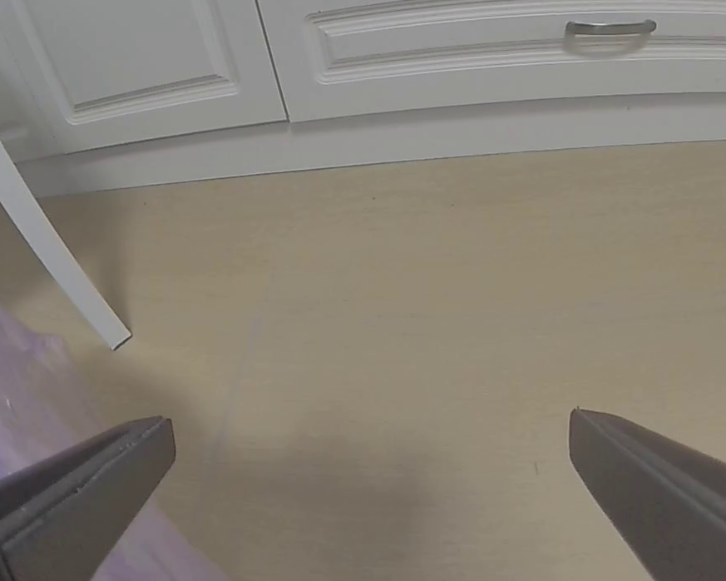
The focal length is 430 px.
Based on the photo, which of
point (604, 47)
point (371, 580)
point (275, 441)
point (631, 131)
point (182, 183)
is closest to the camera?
point (371, 580)

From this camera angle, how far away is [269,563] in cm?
27.5

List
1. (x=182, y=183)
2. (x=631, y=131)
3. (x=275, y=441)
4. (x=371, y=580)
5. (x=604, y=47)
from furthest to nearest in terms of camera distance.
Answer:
1. (x=182, y=183)
2. (x=631, y=131)
3. (x=604, y=47)
4. (x=275, y=441)
5. (x=371, y=580)

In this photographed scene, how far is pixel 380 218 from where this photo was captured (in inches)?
19.57

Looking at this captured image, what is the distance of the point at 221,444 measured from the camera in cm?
34.1

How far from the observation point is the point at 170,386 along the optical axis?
1.260 ft

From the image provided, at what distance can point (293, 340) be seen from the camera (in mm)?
400

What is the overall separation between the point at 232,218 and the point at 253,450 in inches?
12.48

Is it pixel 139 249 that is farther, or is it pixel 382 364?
pixel 139 249

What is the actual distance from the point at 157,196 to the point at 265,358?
14.88 inches

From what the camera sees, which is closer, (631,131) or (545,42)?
(545,42)

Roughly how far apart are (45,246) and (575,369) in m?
0.454

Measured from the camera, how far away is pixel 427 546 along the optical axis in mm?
268

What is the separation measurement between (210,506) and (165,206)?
1.451 feet

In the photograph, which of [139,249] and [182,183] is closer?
[139,249]

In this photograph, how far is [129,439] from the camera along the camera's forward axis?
0.079 meters

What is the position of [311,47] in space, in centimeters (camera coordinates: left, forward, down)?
(6.1, 44.5, -27.8)

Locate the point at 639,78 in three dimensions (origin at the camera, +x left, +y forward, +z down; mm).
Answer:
(-340, 426, -243)

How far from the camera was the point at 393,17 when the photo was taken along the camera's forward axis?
412 mm

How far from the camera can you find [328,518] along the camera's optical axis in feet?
0.959

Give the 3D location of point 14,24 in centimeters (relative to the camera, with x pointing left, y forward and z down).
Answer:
(49.9, 42.4, -34.8)

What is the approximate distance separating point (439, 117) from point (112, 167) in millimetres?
520

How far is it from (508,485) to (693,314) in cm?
22.7
